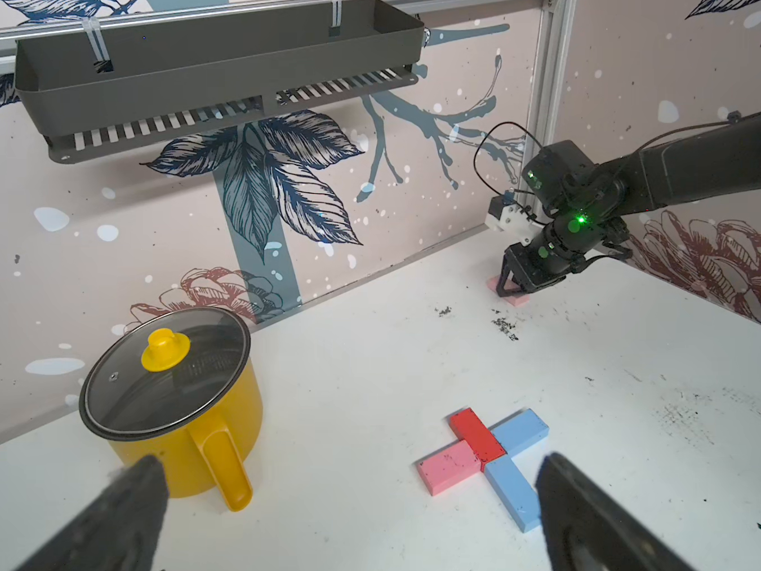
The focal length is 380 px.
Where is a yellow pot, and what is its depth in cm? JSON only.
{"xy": [168, 393], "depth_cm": 36.9}
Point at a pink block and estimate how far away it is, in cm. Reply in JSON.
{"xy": [454, 463], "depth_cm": 40.2}
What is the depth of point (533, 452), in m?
0.417
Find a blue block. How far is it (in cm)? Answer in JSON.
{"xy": [517, 496], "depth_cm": 37.0}
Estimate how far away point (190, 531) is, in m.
0.386
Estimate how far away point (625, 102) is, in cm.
64.3
